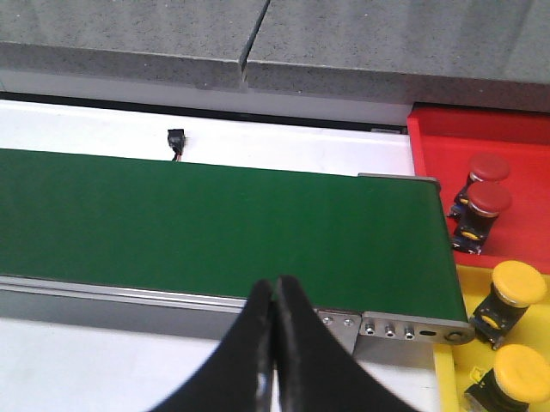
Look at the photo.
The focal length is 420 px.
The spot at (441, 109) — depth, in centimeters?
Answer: I'd estimate 54.1 centimeters.
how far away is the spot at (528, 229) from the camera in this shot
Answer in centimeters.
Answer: Approximately 45.0 centimeters.
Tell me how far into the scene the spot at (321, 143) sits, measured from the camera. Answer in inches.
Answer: Estimated at 22.1 inches.
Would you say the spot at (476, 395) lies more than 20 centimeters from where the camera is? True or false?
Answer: True
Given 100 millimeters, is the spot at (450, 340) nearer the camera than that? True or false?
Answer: False
